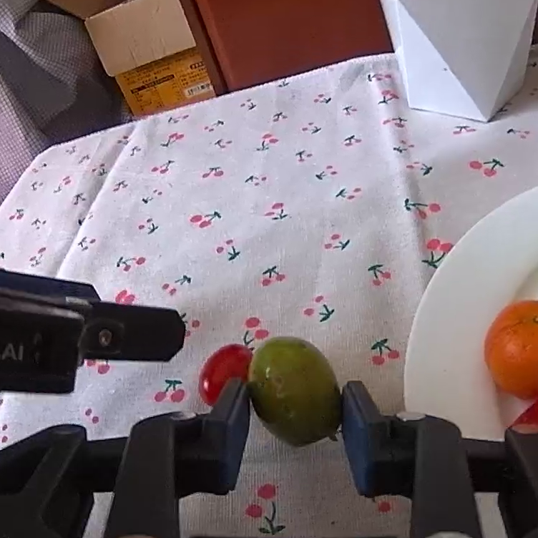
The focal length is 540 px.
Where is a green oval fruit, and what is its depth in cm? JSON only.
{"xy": [292, 385], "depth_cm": 13.4}
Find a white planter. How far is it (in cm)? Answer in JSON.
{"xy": [460, 42], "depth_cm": 25.8}
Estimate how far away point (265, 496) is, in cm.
16.6
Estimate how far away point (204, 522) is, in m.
0.162
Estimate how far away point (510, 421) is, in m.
0.154
